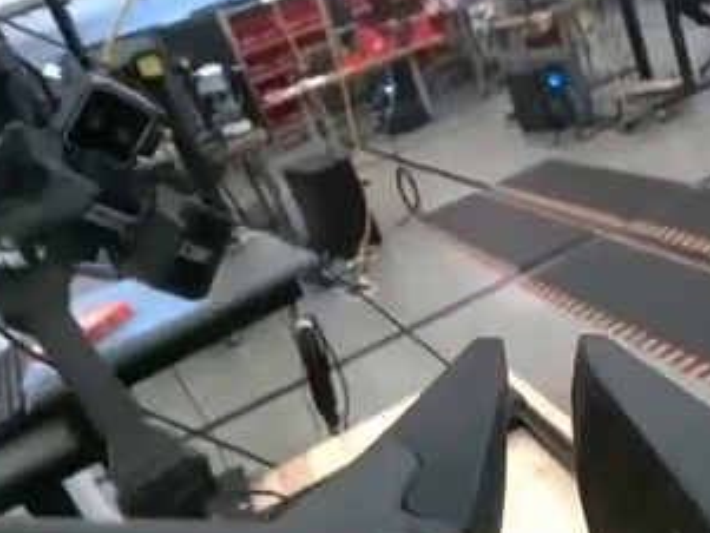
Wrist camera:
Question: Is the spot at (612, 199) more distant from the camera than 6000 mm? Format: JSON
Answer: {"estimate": false}

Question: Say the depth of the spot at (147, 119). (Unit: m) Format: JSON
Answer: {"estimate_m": 0.522}

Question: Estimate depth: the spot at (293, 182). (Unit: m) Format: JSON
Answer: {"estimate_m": 4.631}

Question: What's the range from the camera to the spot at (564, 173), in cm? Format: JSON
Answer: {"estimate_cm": 493.3}

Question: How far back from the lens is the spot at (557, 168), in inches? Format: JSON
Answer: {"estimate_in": 198.3}

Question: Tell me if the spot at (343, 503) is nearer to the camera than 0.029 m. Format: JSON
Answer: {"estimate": false}

